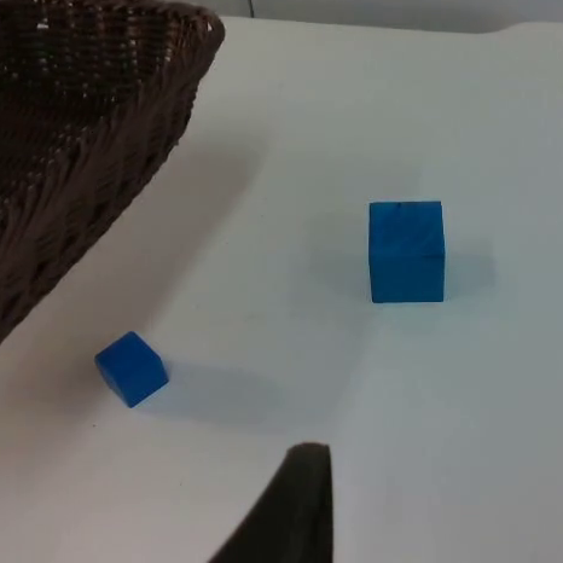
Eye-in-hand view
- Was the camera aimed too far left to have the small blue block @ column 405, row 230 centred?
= yes
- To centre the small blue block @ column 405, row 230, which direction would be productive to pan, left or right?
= right
